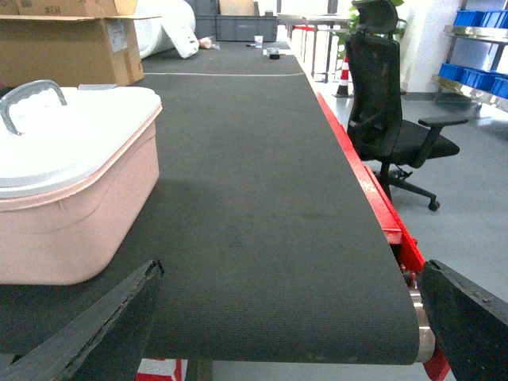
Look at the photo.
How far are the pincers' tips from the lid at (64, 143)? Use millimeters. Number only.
327
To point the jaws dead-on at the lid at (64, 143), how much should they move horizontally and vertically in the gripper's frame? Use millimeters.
left 218 / down 48
